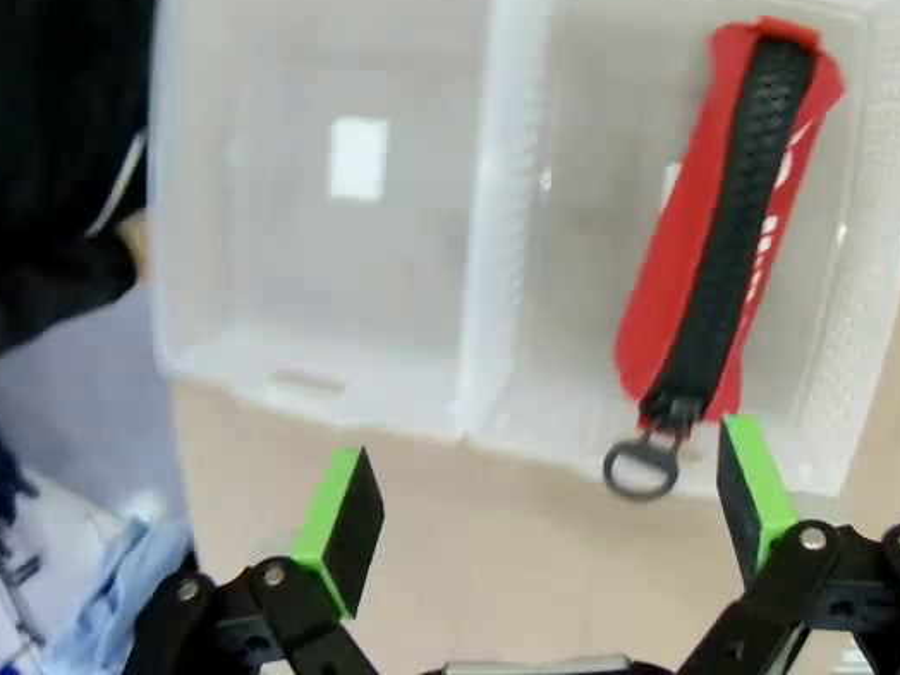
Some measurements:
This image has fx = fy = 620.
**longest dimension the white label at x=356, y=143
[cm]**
It's 5.3 cm long.

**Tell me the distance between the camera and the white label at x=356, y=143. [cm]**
38.6 cm, roughly.

